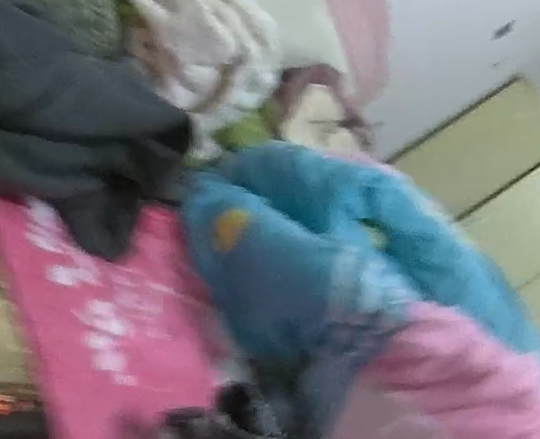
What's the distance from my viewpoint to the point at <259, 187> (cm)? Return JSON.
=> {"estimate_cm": 74.7}
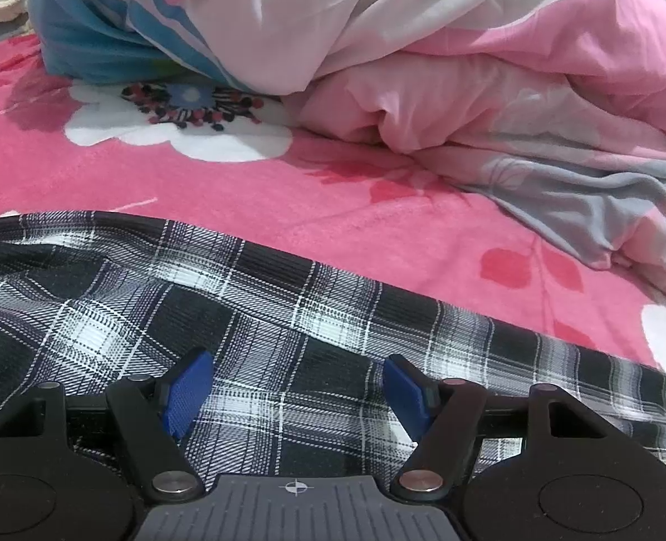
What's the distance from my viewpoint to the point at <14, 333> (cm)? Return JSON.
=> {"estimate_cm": 11.4}
